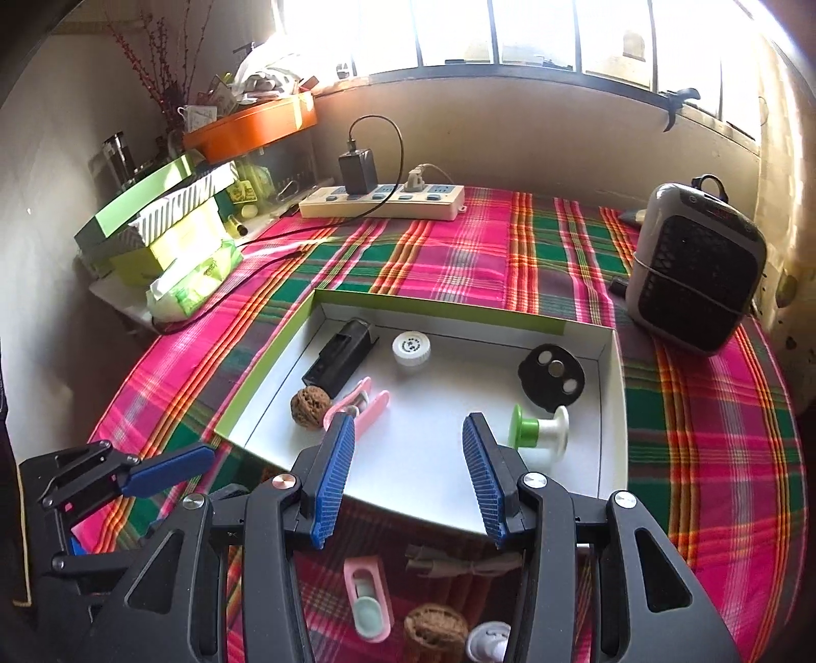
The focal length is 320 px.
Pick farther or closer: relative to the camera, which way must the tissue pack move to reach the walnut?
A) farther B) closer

B

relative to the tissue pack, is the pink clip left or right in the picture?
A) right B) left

A

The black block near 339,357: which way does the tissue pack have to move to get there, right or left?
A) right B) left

A

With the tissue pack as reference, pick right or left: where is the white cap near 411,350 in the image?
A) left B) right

B

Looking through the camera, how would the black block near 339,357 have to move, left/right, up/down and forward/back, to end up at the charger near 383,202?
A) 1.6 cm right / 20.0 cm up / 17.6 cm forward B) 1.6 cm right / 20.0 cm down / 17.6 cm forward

A

